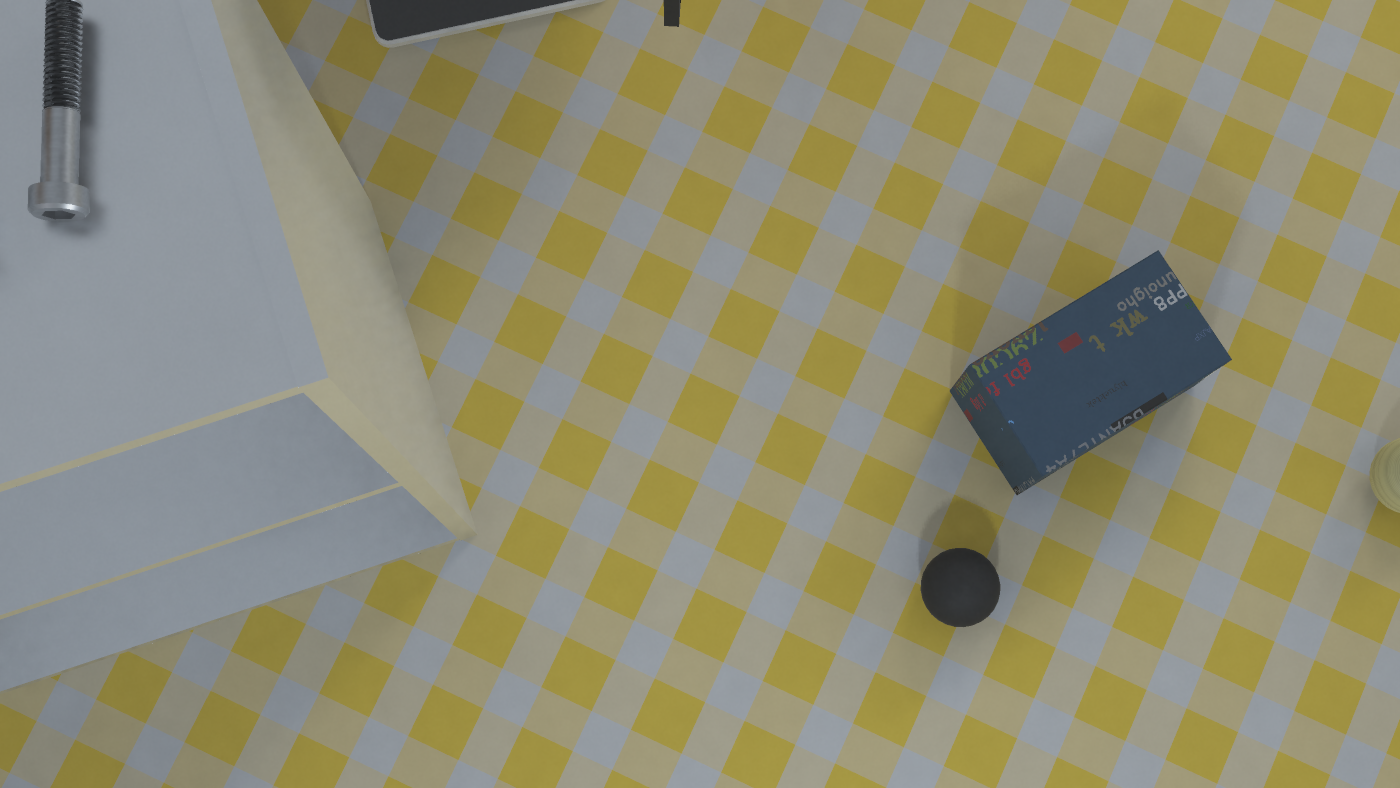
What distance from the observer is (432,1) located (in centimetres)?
109.2

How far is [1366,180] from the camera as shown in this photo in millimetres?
1087

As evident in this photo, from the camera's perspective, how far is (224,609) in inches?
40.34

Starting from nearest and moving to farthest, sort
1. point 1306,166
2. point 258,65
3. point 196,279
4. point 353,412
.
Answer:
1. point 196,279
2. point 353,412
3. point 258,65
4. point 1306,166

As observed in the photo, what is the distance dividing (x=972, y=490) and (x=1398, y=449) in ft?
0.756

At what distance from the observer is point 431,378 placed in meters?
1.060

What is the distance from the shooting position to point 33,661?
1018 mm

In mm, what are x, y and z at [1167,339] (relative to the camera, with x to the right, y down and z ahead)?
(246, -29, 990)

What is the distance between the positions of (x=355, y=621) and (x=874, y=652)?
0.286m

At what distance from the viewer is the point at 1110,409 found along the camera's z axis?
38.71 inches

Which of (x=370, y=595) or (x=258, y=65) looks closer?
(x=258, y=65)

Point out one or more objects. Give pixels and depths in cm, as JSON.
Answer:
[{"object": "ball", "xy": [960, 587], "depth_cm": 99.9}, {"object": "bolt", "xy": [61, 118], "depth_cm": 59.9}]

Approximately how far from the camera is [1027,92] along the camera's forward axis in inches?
43.10

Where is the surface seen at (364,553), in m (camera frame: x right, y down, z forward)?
(-0.184, 0.087, 1.031)

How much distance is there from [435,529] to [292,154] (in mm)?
355

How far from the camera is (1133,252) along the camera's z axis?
1.078m

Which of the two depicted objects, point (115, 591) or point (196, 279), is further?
point (115, 591)

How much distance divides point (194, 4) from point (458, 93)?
1.549ft
